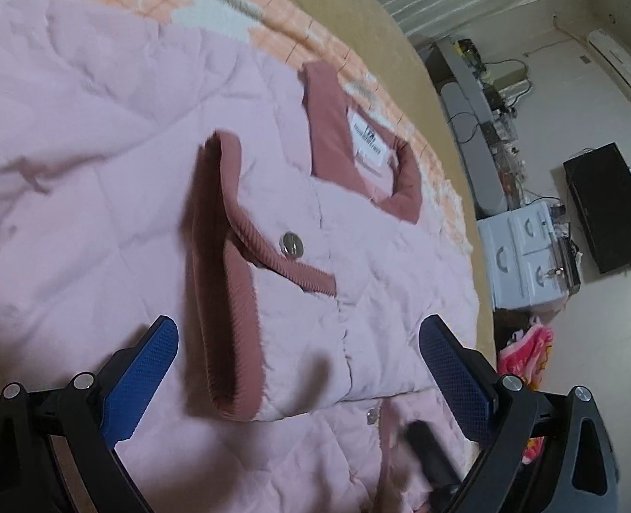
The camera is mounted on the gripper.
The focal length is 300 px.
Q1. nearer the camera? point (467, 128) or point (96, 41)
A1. point (96, 41)

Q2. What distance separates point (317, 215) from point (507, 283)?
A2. 60 inches

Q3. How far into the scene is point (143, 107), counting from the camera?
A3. 5 inches

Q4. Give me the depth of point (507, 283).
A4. 52 inches

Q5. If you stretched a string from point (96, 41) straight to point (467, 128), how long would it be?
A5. 82 inches

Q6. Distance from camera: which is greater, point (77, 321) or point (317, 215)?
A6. point (317, 215)

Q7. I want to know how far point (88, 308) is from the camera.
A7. 4 inches

